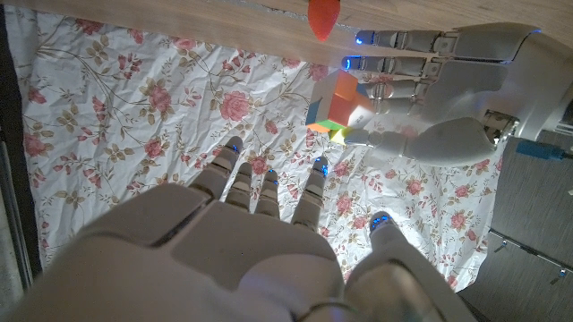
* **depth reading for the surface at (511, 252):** 1551 mm
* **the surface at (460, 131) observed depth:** 174 mm
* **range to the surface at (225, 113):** 574 mm
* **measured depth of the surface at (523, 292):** 1498 mm
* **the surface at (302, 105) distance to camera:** 611 mm
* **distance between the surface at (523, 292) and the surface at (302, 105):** 2179 mm
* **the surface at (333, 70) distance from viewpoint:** 608 mm
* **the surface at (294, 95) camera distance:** 603 mm
